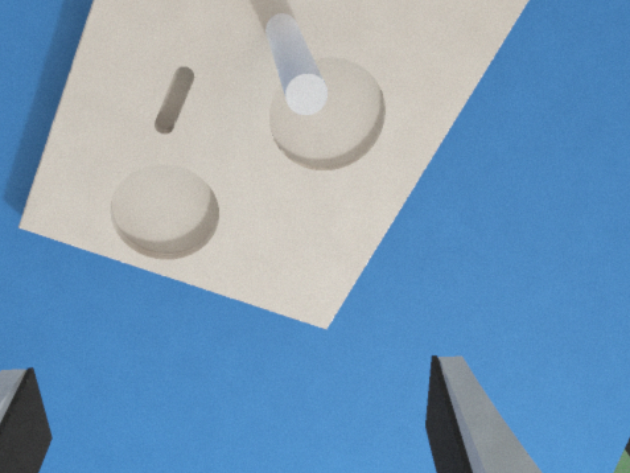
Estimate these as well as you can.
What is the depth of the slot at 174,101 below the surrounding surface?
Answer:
0.6 cm
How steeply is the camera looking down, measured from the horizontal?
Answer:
59°
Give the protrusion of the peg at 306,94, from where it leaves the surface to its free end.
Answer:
6.4 cm
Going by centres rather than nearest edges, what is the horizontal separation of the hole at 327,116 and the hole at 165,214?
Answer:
7.0 cm
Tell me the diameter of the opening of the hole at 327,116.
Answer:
4.2 cm
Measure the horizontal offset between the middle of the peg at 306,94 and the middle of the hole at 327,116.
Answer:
3.4 cm
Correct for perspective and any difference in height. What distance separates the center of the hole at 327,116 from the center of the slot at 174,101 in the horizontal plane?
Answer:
5.4 cm
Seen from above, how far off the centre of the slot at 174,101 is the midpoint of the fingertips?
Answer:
1.6 cm
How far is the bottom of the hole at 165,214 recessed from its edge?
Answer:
0.6 cm
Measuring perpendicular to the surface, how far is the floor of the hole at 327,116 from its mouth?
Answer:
0.3 cm
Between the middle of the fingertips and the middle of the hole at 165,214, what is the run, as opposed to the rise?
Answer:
4.3 cm
